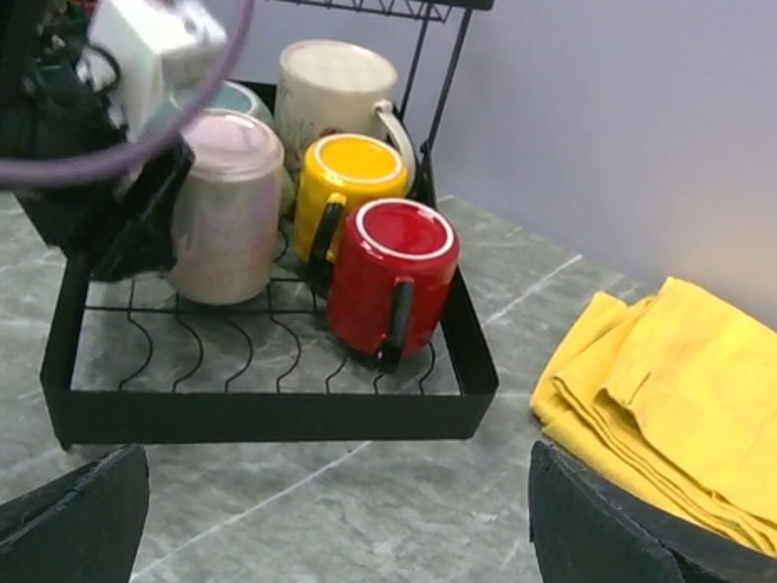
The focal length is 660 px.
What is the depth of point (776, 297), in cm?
61.2
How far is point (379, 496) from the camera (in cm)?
44.5
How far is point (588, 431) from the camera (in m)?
0.490
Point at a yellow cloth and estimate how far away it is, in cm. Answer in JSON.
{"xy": [674, 392], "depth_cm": 51.4}
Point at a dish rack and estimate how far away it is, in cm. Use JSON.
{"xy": [149, 367], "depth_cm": 48.0}
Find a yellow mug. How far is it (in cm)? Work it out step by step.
Position in the image: (350, 170)
Edge pixels: (295, 226), (386, 144)
Apparent size = √((386 - 295)² + (226 - 144)²) = 122 px
True size ≈ 9.8 cm
Depth = focal length · true size / apparent size = 660 · 9.8 / 122 = 53.0 cm
